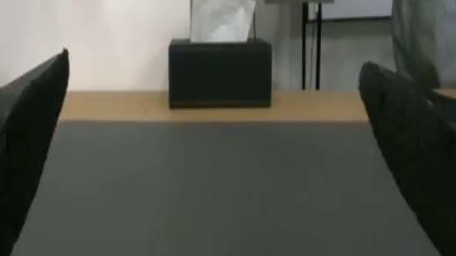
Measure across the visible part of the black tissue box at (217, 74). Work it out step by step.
Actual size ≈ 19.5 cm
Edge pixels: (169, 74), (271, 74)
Size in pixels = 271 - 169 = 102 px
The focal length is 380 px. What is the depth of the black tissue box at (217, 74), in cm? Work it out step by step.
Depth = focal length * actual size / size in pixels = 380 * 19.5 / 102 = 72.6 cm
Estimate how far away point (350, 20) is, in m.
2.709
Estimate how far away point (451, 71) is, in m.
1.126
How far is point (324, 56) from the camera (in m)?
2.912
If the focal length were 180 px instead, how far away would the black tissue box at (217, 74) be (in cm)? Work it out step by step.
Depth = focal length * actual size / size in pixels = 180 * 19.5 / 102 = 34.4 cm
